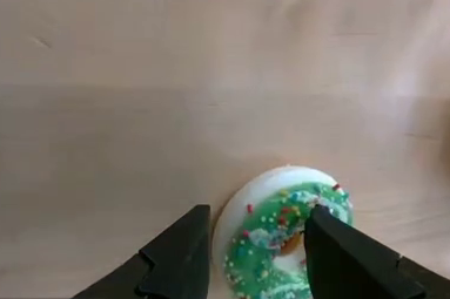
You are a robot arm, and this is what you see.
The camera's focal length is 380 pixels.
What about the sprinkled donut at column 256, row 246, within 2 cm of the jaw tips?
yes
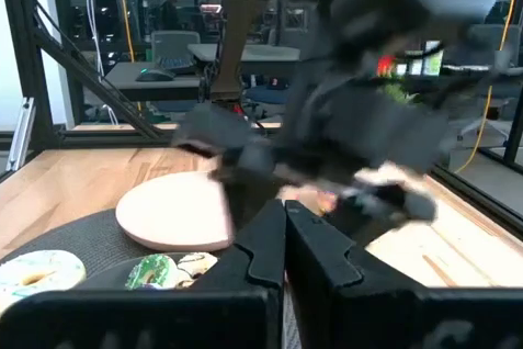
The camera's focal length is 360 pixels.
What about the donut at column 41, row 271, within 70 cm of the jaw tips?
yes
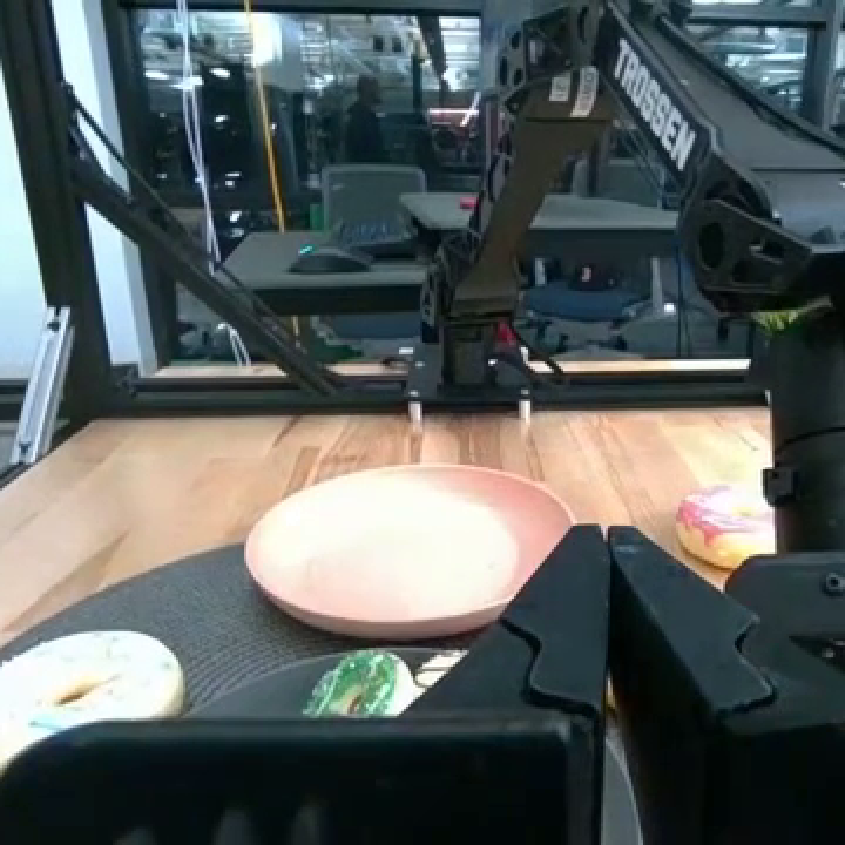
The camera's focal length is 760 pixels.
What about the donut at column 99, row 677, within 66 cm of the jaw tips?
yes
